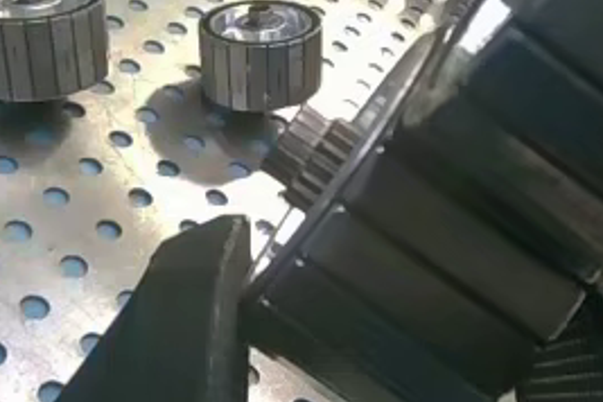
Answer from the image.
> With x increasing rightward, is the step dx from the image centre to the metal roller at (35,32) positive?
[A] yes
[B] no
B
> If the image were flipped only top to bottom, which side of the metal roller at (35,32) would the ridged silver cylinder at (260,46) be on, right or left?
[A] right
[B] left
A
